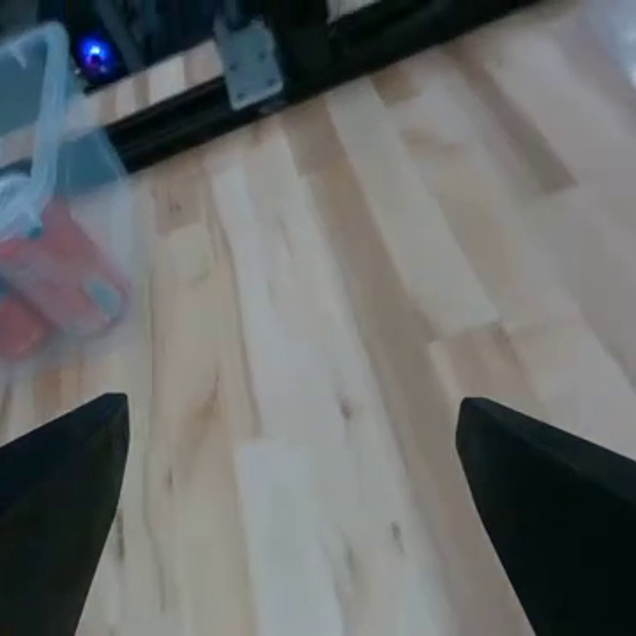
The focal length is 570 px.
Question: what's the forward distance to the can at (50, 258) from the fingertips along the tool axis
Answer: 27.9 cm

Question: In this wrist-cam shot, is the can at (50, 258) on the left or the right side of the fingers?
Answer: left

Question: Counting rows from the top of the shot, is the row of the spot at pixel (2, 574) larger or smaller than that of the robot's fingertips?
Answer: larger

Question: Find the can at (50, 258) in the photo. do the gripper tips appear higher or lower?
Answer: lower

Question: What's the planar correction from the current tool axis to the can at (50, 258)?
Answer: left: 14.2 cm / down: 3.5 cm

